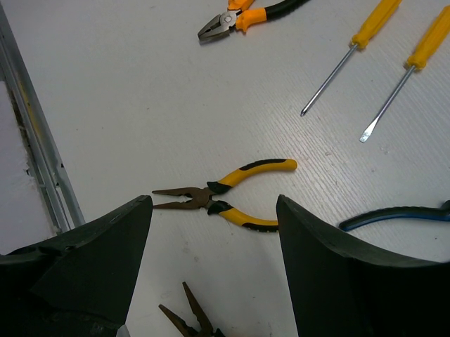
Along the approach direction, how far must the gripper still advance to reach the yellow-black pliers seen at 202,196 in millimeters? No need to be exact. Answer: Approximately 88 millimetres
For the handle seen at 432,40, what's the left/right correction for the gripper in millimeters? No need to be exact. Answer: 210 millimetres right
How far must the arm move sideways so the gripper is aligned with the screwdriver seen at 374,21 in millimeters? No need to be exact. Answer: 161 millimetres right
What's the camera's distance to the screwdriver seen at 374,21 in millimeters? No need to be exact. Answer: Approximately 286 millimetres
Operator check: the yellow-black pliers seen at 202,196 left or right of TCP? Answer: Left
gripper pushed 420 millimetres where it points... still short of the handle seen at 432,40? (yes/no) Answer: No
